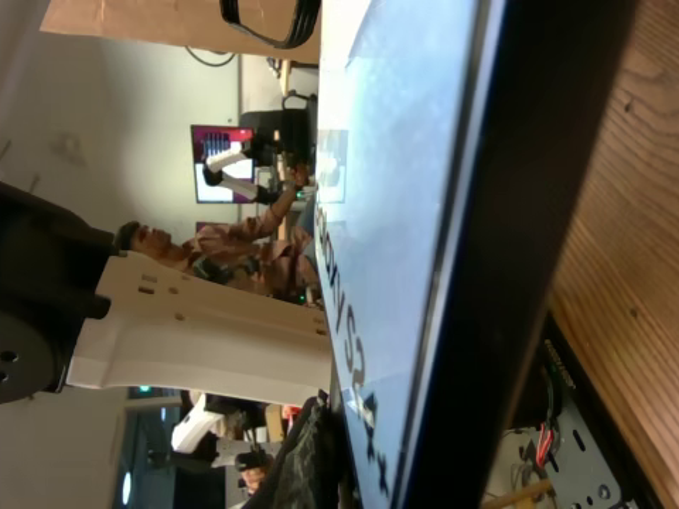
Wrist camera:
Operator: Estimate the real-world distance between point (10, 249) and point (323, 385).
Robot: 0.18 meters.
Operator: So how far away from us is point (599, 470) in this picture?
Robot: 0.31 meters.
Operator: What's the distance from my viewpoint to point (149, 192)?
Robot: 3.95 meters.
Operator: depth from camera for point (106, 420)
Robot: 3.76 meters.
Operator: Depth ordering question: point (10, 249) in front of point (253, 69) relative to the camera?
Robot: Yes.
Operator: What is the depth value of point (323, 385)?
Robot: 0.28 meters.
